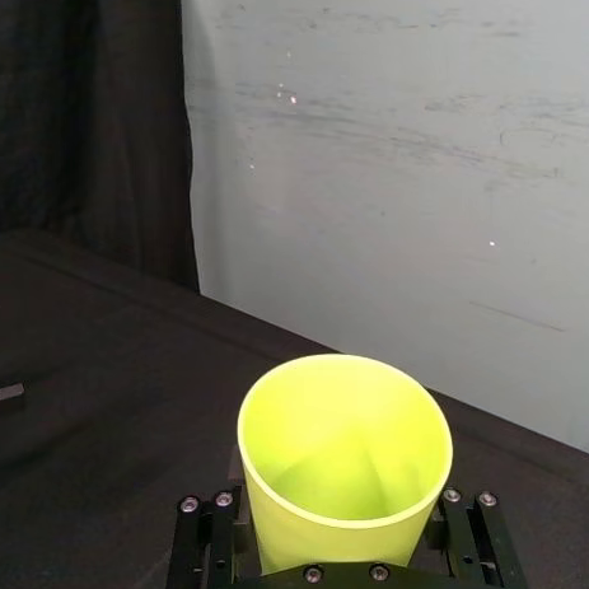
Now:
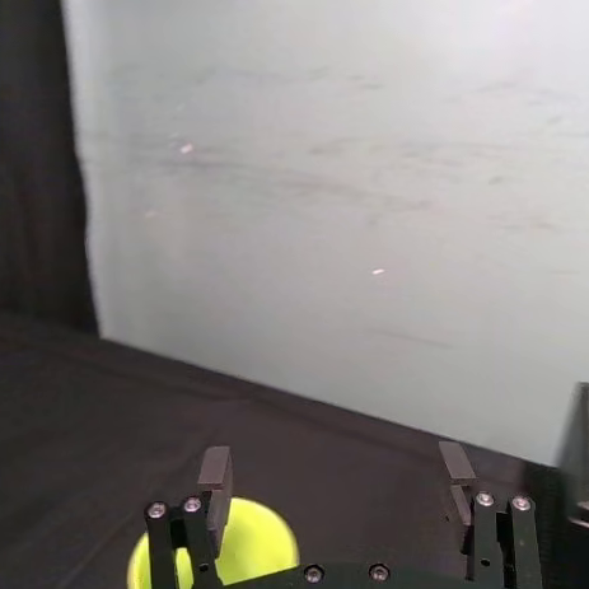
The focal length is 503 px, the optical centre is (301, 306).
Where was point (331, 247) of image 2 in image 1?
[441, 214]
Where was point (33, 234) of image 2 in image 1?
[140, 184]
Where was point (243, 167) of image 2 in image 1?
[352, 122]
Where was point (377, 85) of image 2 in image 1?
[514, 33]
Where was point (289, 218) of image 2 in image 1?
[397, 179]
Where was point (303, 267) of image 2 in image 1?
[408, 233]
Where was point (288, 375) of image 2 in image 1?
[381, 342]
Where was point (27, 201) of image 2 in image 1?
[135, 151]
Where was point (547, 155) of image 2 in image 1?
out of view
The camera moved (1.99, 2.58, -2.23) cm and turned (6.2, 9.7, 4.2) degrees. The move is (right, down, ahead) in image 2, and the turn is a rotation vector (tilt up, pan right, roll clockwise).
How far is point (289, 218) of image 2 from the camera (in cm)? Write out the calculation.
Same point in image 1: (397, 179)
Lens distortion: small
With the camera's turn undone = (397, 179) rotated by (-6.2, -9.7, -4.2) degrees = (302, 234)
Parallax in y = 234 − 218 = 16 px
Pixels from centre = 234 − 306 = -72 px
Depth = (focal length × move down − pixels from centre × move ahead) ÷ parallax = (503 × 2.58 − (-72) × (-2.23)) ÷ 16 = (1297.74 − 160.56) ÷ 16 = 1137.18 ÷ 16 = 71.1 cm
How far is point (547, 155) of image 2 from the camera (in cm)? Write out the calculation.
Same point in image 1: out of view, so can't triangulate
Estimated depth ≈ 54.6 cm
